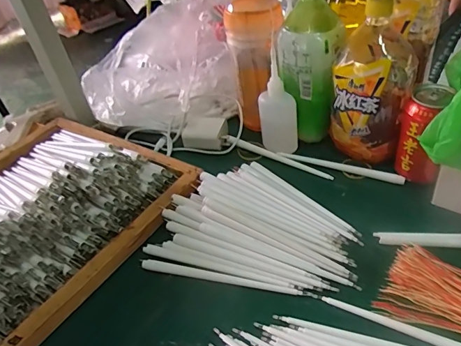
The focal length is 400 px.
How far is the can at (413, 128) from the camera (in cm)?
50.9
